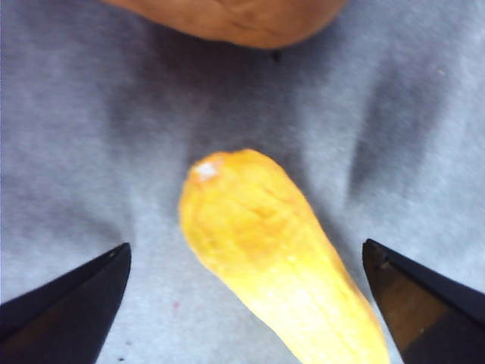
[request] How close are the fingertips to the corn seen at (273, 257), distance-wise? Answer in cm. Reply in plain English.
[reply] Distance is 3.0 centimetres.
[request] Fingertips: closer than 5.8 centimetres to the potato seen at (235, 19)?
[reply] No
